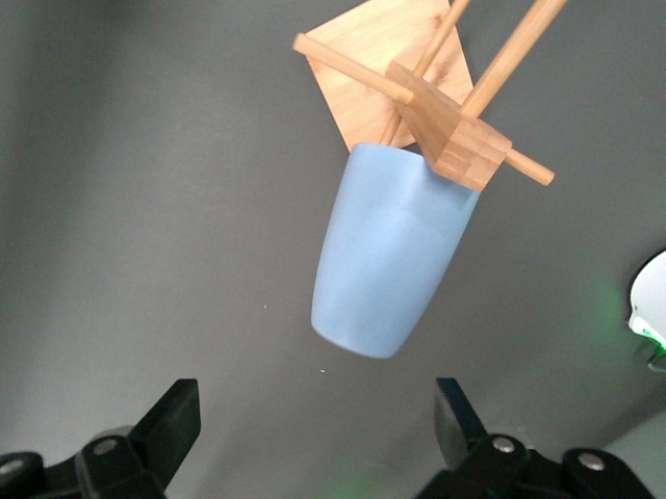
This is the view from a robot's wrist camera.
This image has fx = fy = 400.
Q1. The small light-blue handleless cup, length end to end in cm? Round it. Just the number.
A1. 11

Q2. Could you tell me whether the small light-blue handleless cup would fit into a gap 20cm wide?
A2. yes

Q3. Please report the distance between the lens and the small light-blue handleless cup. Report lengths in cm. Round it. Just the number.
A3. 20

